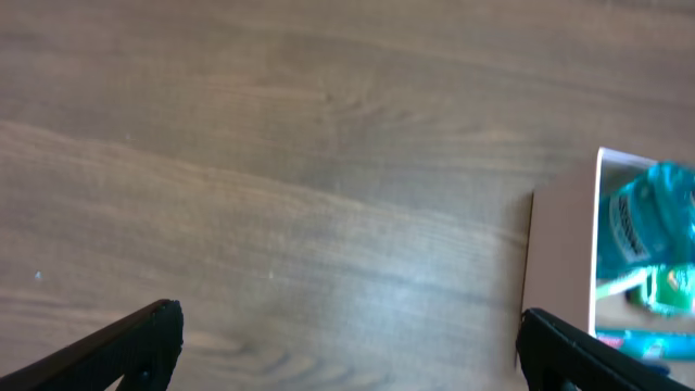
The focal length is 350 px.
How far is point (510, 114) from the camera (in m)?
0.421
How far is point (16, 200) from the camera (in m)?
0.359
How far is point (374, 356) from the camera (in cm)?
32.3
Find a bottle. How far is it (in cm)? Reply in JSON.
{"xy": [647, 211], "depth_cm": 26.1}
